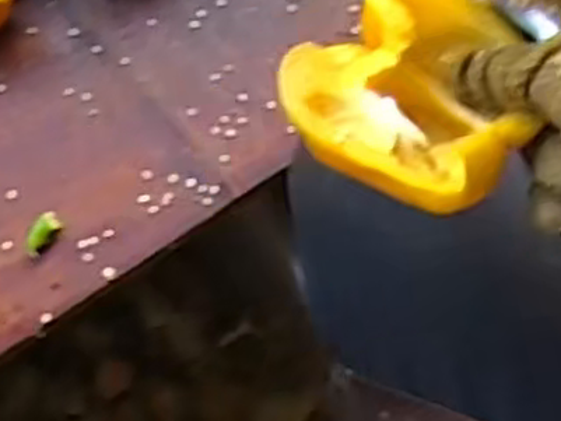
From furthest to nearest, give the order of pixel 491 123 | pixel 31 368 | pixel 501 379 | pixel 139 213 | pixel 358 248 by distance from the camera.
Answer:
pixel 31 368 → pixel 139 213 → pixel 358 248 → pixel 501 379 → pixel 491 123

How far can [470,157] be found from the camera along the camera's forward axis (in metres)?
0.35

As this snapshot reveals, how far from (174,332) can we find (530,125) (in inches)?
16.93

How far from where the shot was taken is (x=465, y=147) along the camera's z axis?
35.6cm

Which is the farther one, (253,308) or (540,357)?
(253,308)

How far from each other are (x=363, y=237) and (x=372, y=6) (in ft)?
0.40

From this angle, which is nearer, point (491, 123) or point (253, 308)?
point (491, 123)

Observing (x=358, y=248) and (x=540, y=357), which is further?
(x=358, y=248)

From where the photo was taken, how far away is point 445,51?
0.40m

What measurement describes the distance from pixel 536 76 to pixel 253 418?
0.43m

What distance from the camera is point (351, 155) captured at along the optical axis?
347mm

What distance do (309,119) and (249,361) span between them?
402 mm

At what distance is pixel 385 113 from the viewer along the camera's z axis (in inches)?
13.96

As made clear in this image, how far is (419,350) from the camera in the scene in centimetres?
44.5

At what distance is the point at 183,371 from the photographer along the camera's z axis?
0.73 meters

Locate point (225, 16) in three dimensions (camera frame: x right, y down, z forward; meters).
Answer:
(-0.032, -0.115, 0.574)

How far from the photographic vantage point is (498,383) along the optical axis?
417mm

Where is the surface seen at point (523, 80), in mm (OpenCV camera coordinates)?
(88, -47, 358)

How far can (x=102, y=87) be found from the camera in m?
0.55

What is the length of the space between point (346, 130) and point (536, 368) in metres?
0.13

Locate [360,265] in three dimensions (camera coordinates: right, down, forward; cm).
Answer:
(3.8, 2.6, 47.0)

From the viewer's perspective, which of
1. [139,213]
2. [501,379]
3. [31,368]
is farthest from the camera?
[31,368]

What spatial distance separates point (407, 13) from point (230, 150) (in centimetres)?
17.6
